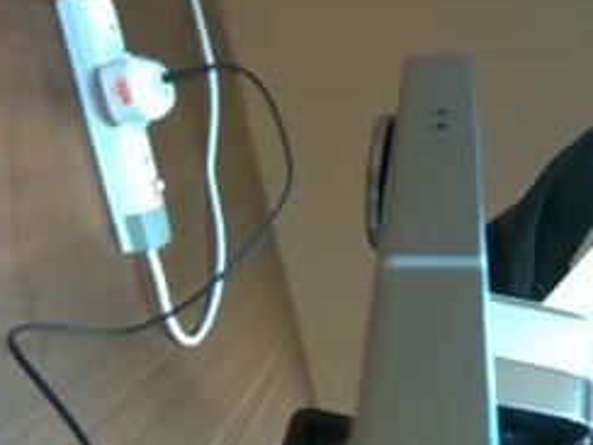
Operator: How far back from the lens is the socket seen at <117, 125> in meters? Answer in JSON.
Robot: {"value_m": 0.635}
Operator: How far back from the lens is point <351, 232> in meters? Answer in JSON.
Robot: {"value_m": 1.039}
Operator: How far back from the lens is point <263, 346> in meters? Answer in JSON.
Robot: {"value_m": 0.934}
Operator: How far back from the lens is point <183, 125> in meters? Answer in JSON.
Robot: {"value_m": 0.832}
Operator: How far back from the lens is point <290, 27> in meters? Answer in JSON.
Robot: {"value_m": 0.995}
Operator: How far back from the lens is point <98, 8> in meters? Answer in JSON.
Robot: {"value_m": 0.640}
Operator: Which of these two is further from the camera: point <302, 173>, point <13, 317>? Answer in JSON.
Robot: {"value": "point <302, 173>"}
